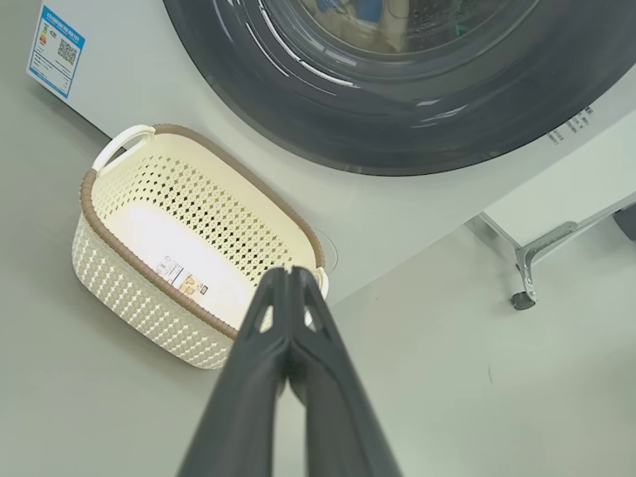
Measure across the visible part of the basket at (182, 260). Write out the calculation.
Real size ≈ 24.1 cm
Edge pixels: (131, 324), (253, 174)
Size in the image = √((253 − 131)² + (324 − 174)²) = 193 px
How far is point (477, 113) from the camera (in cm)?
40.9
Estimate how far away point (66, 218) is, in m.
0.529
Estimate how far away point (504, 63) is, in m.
0.394
